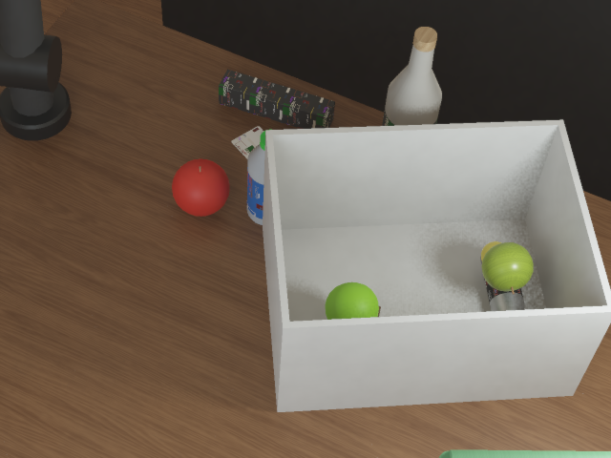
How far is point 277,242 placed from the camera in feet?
4.674

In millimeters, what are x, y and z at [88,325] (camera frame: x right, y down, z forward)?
(-298, 133, 1596)

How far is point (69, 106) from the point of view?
1.785 meters

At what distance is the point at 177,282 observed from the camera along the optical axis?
1.643 meters

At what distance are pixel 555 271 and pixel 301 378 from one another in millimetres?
395

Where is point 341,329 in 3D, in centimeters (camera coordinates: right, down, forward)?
(4.2, 11.8, 137.0)

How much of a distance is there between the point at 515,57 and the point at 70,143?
77.2cm

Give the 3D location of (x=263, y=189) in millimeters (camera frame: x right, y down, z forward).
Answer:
(-60, -56, 1636)

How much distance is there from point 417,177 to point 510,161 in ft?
0.425

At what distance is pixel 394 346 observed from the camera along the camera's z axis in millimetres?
1416

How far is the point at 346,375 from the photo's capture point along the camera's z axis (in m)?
1.466

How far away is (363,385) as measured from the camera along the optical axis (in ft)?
4.895

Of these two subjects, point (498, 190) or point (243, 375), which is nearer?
point (243, 375)

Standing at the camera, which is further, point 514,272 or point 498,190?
point 498,190

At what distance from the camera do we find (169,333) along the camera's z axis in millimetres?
1596

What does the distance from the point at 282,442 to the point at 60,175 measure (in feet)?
1.779

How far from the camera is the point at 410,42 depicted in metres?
2.090

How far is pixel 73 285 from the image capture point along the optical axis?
1.632 m

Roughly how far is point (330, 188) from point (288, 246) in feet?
0.380

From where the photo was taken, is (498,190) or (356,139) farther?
(498,190)

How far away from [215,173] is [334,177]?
179mm
